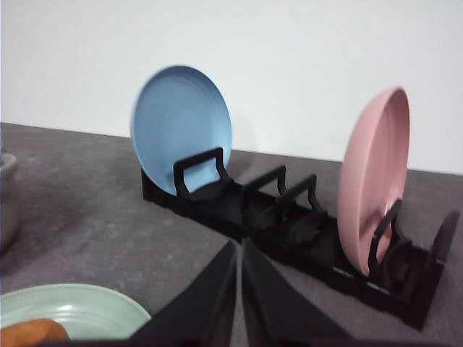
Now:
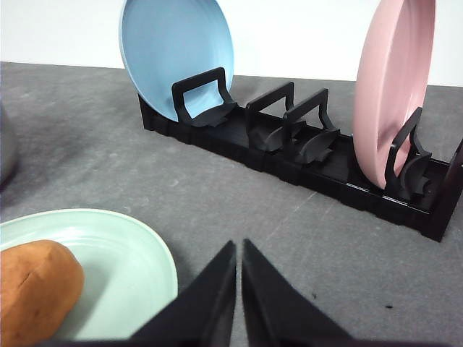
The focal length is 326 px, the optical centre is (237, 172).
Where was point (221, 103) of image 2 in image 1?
[218, 178]
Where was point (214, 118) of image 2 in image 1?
[210, 193]
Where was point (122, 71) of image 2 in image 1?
[127, 141]
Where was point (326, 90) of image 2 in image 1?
[314, 176]
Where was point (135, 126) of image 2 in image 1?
[135, 196]
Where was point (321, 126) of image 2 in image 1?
[310, 207]
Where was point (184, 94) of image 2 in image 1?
[184, 170]
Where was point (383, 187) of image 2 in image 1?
[366, 274]
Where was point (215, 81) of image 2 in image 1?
[214, 158]
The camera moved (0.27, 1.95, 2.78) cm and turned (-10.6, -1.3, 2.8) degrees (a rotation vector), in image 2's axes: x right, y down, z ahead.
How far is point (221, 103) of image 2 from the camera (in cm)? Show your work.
Same point in image 1: (218, 178)
Lens distortion: small
With the camera's turn undone = (218, 178) rotated by (10.6, 1.3, -2.8) degrees = (224, 118)
Shift in y = 118 - 103 = 15 px
Pixels from centre = 118 - 172 = -54 px
Depth = (focal length × move down - pixels from centre × move ahead) / shift = (326 × 1.95 - (-54) × 2.78) / 15 = (635.7 - (-150.12)) / 15 = 785.82 / 15 = 52.4 cm
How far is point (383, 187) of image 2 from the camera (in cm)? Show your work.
Same point in image 1: (366, 274)
Lens distortion: small
With the camera's turn undone = (366, 274) rotated by (10.6, 1.3, -2.8) degrees = (373, 205)
Shift in y = 205 - 187 = 18 px
Pixels from centre = 205 - 172 = 33 px
Depth = (focal length × move down - pixels from centre × move ahead) / shift = (326 × 1.95 - 33 × 2.78) / 18 = (635.7 - 91.74) / 18 = 543.96 / 18 = 30.2 cm
